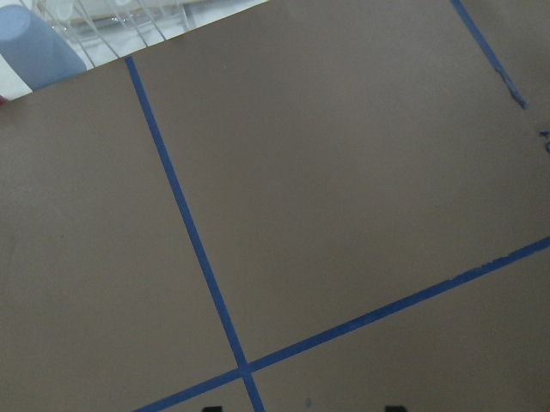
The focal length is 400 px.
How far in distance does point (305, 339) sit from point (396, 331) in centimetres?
9.4

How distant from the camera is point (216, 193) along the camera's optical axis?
45.2 centimetres

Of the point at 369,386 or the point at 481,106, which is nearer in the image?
the point at 369,386

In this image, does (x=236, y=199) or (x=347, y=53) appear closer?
(x=236, y=199)

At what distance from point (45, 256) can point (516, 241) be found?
1.686 ft

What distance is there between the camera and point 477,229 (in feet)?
1.412

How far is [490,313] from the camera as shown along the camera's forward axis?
0.412 metres

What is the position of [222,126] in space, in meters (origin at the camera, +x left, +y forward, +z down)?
(0.063, 0.469, -0.096)

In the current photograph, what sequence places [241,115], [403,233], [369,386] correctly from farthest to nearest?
[241,115], [403,233], [369,386]

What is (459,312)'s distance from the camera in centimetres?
41.4

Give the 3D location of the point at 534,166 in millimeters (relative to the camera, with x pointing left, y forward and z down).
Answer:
(-288, 442, -47)

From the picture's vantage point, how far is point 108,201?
456 millimetres

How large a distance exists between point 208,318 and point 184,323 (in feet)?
0.086

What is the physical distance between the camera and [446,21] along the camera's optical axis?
0.486 m

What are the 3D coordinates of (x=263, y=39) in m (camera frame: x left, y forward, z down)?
(0.015, 0.491, -0.207)

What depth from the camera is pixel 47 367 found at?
421 millimetres

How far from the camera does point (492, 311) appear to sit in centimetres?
41.2

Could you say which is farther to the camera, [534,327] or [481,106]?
[481,106]

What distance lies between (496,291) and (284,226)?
23.2cm

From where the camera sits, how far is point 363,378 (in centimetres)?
40.5

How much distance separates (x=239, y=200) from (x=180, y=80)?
168mm

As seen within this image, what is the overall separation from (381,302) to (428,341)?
59 millimetres

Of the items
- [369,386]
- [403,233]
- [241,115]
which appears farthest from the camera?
[241,115]
